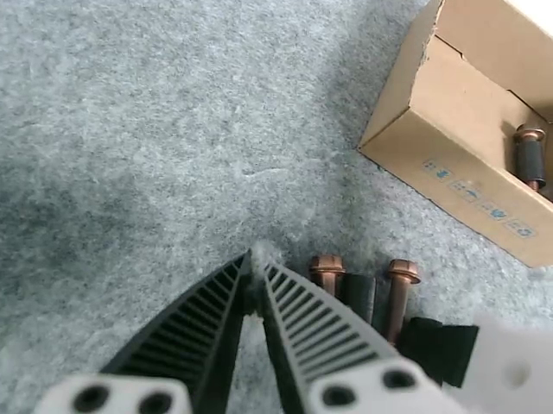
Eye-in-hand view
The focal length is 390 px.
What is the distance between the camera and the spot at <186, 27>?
The range from the camera to the spot at <186, 27> is 23.3 cm.
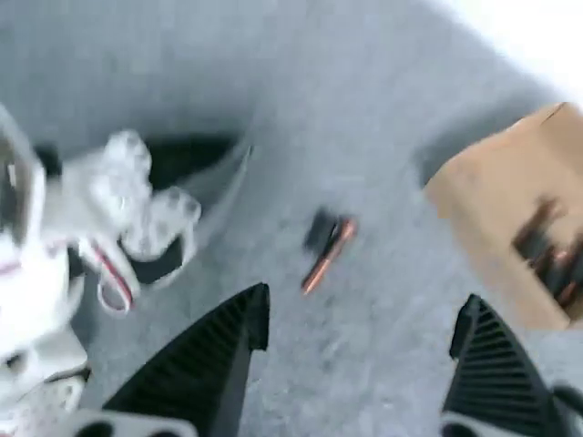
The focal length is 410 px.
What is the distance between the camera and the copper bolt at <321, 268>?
The range from the camera to the copper bolt at <321, 268> is 34.1 cm.
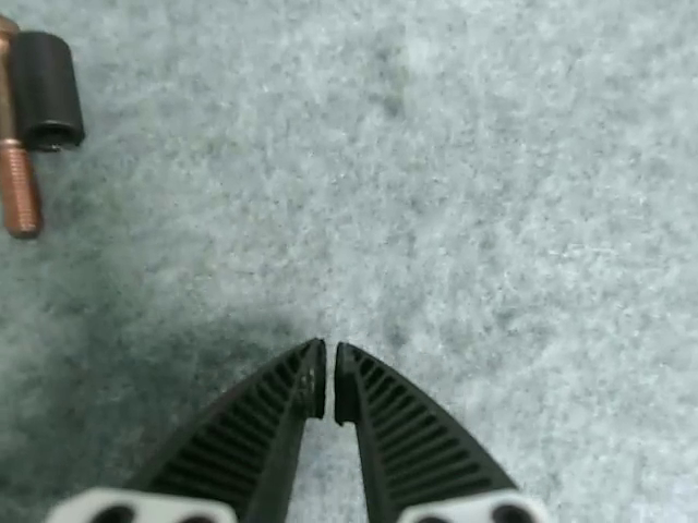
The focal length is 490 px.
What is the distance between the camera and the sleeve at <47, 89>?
The range from the camera to the sleeve at <47, 89> is 15.1 cm.
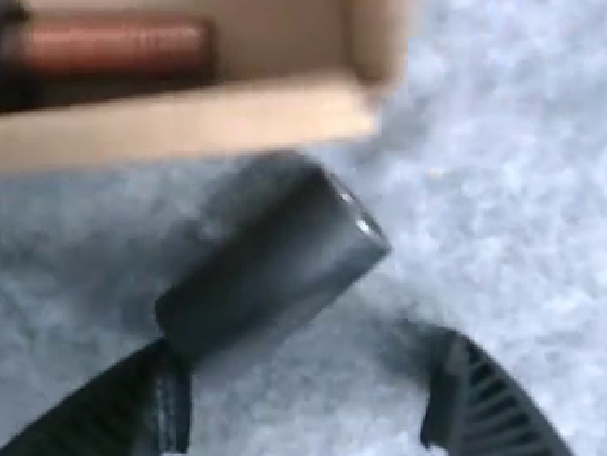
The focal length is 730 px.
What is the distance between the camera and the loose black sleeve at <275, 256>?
The range from the camera to the loose black sleeve at <275, 256> is 11.0 cm.
